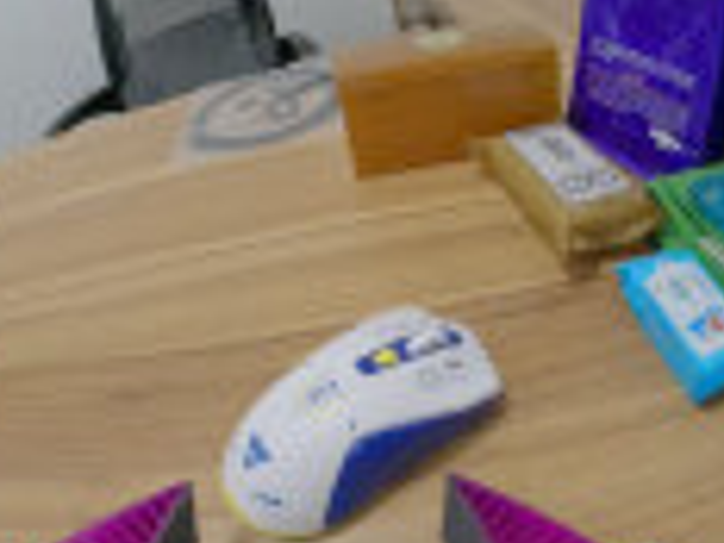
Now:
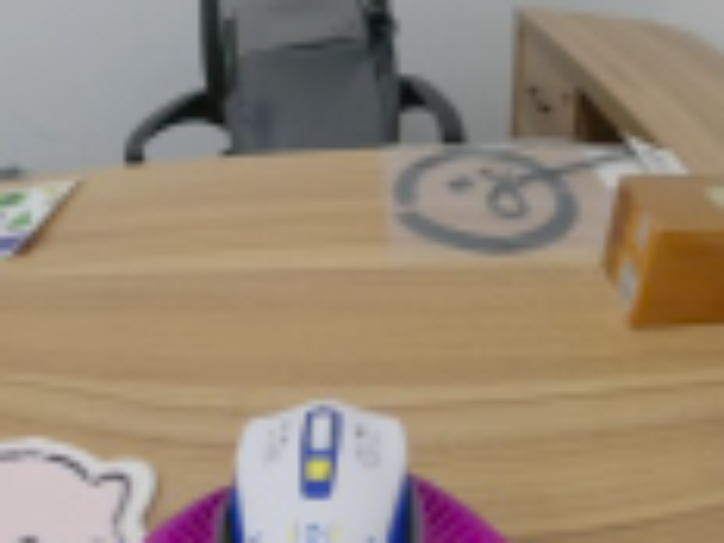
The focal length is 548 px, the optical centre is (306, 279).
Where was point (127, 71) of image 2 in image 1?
[52, 83]
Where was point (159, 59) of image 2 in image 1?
[71, 67]
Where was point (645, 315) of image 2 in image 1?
[368, 163]
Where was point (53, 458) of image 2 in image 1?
out of view
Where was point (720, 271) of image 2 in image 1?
[433, 105]
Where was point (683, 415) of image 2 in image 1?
[392, 238]
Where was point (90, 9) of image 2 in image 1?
[9, 33]
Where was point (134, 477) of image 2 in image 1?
out of view
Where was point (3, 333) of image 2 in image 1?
out of view
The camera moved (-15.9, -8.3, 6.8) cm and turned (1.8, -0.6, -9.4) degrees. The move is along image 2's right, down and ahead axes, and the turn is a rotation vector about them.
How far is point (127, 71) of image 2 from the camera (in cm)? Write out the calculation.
In image 1: (52, 83)
Lens distortion: too large to triangulate
Estimated depth ≈ 156.9 cm
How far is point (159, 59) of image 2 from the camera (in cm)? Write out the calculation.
In image 1: (71, 67)
Lens distortion: too large to triangulate
Estimated depth ≈ 154.0 cm
